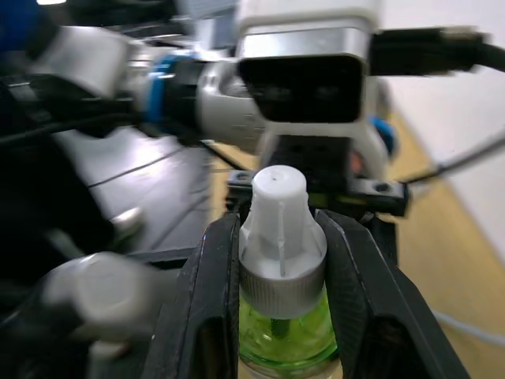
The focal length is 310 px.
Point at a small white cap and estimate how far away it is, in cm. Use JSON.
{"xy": [282, 242], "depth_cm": 8.1}
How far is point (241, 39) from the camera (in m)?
0.10
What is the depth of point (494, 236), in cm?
31.0
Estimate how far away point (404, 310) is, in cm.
6.0
